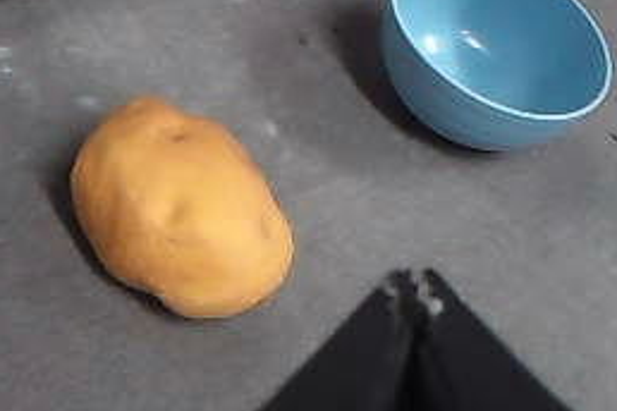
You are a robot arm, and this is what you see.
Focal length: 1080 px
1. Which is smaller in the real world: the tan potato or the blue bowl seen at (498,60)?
tan potato
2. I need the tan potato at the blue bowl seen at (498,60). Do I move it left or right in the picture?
right
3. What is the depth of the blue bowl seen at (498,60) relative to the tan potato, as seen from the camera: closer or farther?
farther
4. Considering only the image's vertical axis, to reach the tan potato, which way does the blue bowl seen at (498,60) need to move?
down
